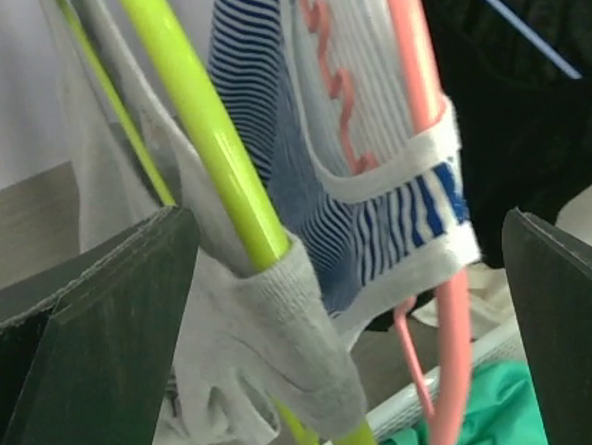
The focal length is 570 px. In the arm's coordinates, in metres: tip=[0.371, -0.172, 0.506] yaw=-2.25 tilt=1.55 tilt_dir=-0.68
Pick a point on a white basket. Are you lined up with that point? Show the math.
White basket: at (399, 412)
Going straight down, the gripper lands at: (275, 439)
Error right in the picture ≈ 0.115 m
Error up in the picture ≈ 0.050 m
Picture right, in the arm's axes = (cos(yaw), sin(yaw)) = (cos(-2.25), sin(-2.25)) = (-0.628, -0.778)
Picture up, in the arm's axes = (-sin(yaw), cos(yaw)) = (0.778, -0.628)
Move = error right · picture right + error up · picture up = 0.115 · (-0.628, -0.778) + 0.050 · (0.778, -0.628) = (-0.033, -0.121) m
Goal = tip + move = (0.371, -0.172) + (-0.033, -0.121) = (0.338, -0.293) m
Length of the move = √((-0.033)² + (-0.121)²) = 0.125 m
Lined up (within 0.02 m)? 0.125 ≥ 0.02, so no
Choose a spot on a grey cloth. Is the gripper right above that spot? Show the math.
Grey cloth: at (255, 338)
Going straight down, the gripper lands at: (275, 439)
Error right in the picture ≈ -0.020 m
Error up in the picture ≈ -0.018 m (measured parallel to the ground, though from here the point appears above the landing spot)
Picture right, in the arm's axes = (cos(yaw), sin(yaw)) = (cos(-2.25), sin(-2.25)) = (-0.628, -0.778)
Picture up, in the arm's axes = (-sin(yaw), cos(yaw)) = (0.778, -0.628)
Move = error right · picture right + error up · picture up = -0.020 · (-0.628, -0.778) + (-0.018) · (0.778, -0.628) = (-0.001, 0.027) m
Goal = tip + move = (0.371, -0.172) + (-0.001, 0.027) = (0.370, -0.145) m
Length of the move = √((-0.001)² + 0.027²) = 0.027 m
Lined up (within 0.02 m)? 0.027 ≥ 0.02, so no
